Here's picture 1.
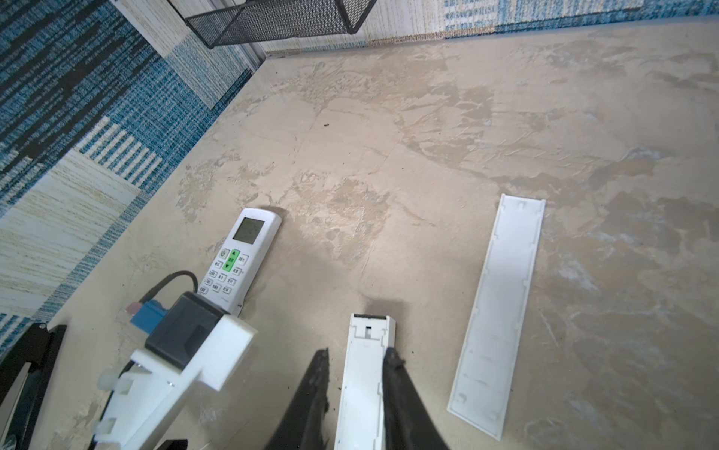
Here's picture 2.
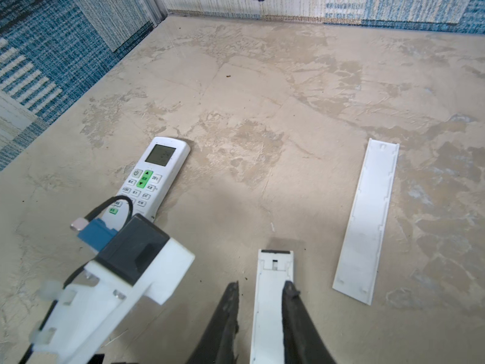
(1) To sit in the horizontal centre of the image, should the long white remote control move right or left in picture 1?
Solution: right
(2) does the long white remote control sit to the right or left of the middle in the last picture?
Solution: left
